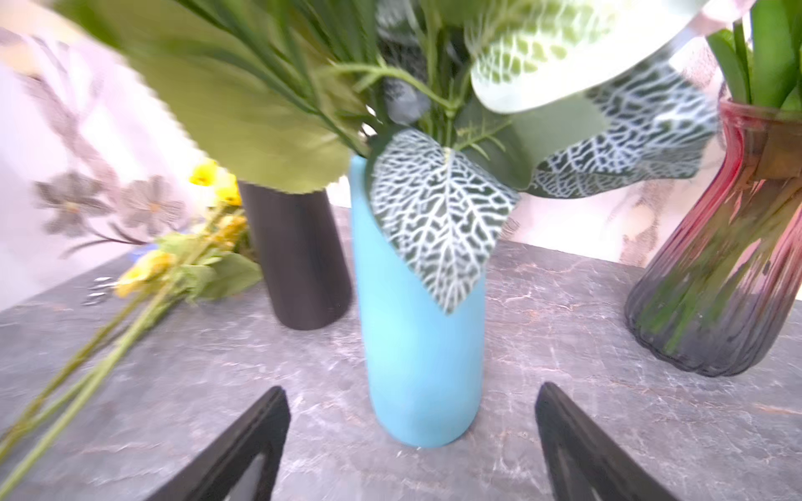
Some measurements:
Measuring how far the blue vase near <424, 347> is from the black vase near <290, 221>, with the tape's end hooked on the blue vase near <424, 347>, which way does the tape run across the photo: left or right?
Answer:
left
If a second camera were placed far out along the first camera's view direction, facing back at it, which object would it see as closer, the blue vase near <424, 347> or the black vase near <290, 221>?
Answer:
the black vase
